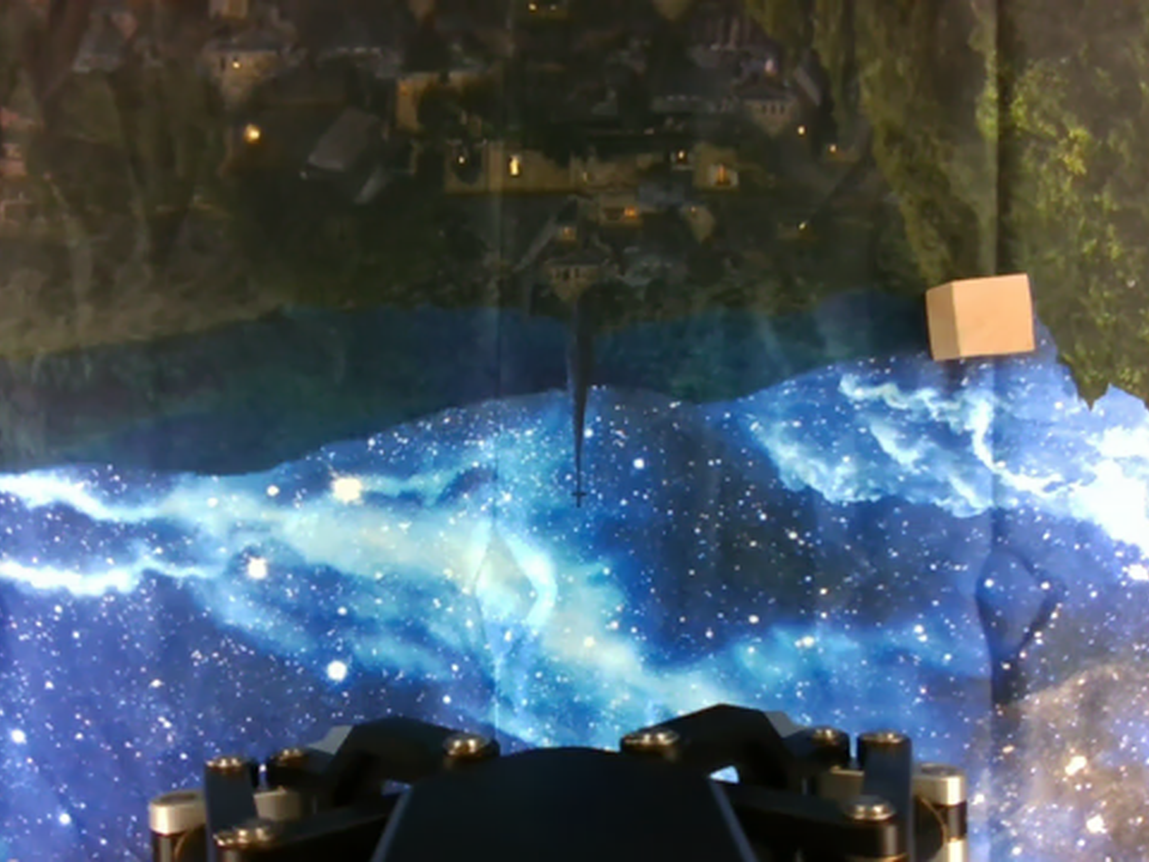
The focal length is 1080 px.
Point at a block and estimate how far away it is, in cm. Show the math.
Location: (980, 307)
Endpoints: (976, 278), (984, 355)
Size in pixels = sqrt((984 - 976)^2 + (355 - 278)^2) = 77 px
True size: about 2.9 cm
Depth = focal length * true size / size in pixels = 1080 * 2.9 / 77 = 40.7 cm
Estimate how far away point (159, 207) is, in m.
0.44
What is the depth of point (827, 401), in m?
0.45
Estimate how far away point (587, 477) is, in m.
0.44
